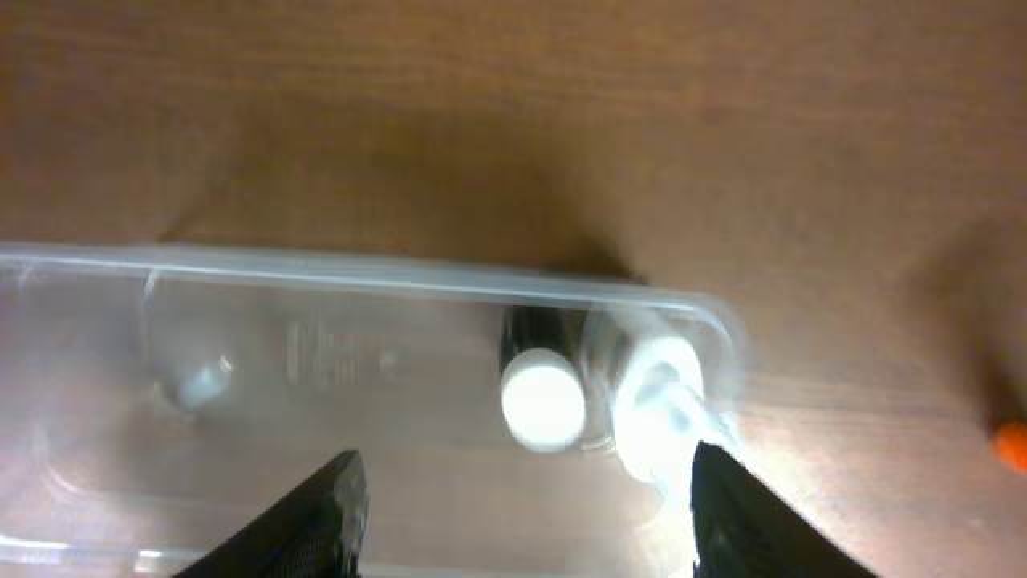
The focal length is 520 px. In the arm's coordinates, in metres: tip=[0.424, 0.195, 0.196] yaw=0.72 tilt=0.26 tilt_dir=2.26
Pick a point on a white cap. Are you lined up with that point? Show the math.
White cap: pixel (539, 394)
Going straight down, the gripper lands at: (507, 287)
Gap right in the picture ≈ 0.013 m
Gap up in the picture ≈ -0.019 m
Picture right, in the arm's axes = (cos(yaw), sin(yaw)) = (cos(0.72), sin(0.72)) = (0.752, 0.659)
Picture up, in the arm's axes = (-sin(yaw), cos(yaw)) = (-0.659, 0.752)
Move = gap right × picture right + gap up × picture up = 0.013 × (0.752, 0.659) + (-0.019) × (-0.659, 0.752) = (0.022, -0.006) m
Goal = tip + move = (0.424, 0.195) + (0.022, -0.006) = (0.446, 0.189) m
Length of the move = √(0.022² + (-0.006)²) = 0.023 m
Lined up (within 0.02 m)? 0.023 ≥ 0.02, so no
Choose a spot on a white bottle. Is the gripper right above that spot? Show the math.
White bottle: pixel (658, 402)
Going straight down, the gripper lands at: (507, 287)
Gap right in the picture ≈ 0.055 m
Gap up in the picture ≈ -0.022 m
Picture right, in the arm's axes = (cos(yaw), sin(yaw)) = (cos(0.72), sin(0.72)) = (0.752, 0.659)
Picture up, in the arm's axes = (-sin(yaw), cos(yaw)) = (-0.659, 0.752)
Move = gap right × picture right + gap up × picture up = 0.055 × (0.752, 0.659) + (-0.022) × (-0.659, 0.752) = (0.056, 0.020) m
Goal = tip + move = (0.424, 0.195) + (0.056, 0.020) = (0.480, 0.215) m
Length of the move = √(0.056² + 0.020²) = 0.059 m
Lined up (within 0.02 m)? 0.059 ≥ 0.02, so no
